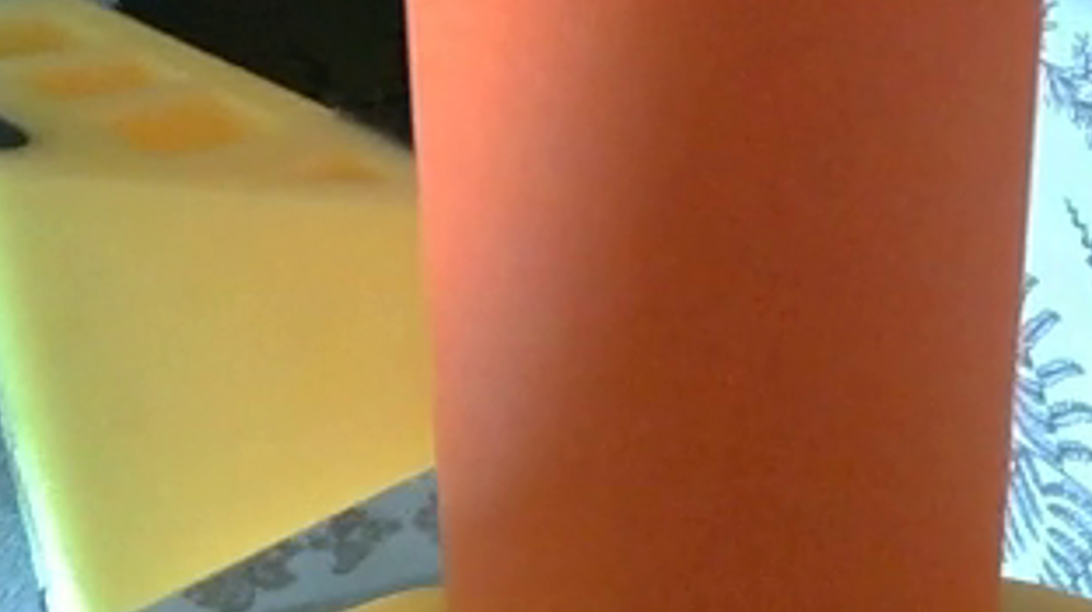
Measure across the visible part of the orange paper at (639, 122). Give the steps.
Physical size ≈ 2.7 cm
Endpoints: (418, 122), (1030, 122)
Apparent size = 1030 − 418 = 612 px
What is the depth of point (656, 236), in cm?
5.6
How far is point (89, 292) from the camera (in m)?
0.09
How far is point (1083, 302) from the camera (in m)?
0.23
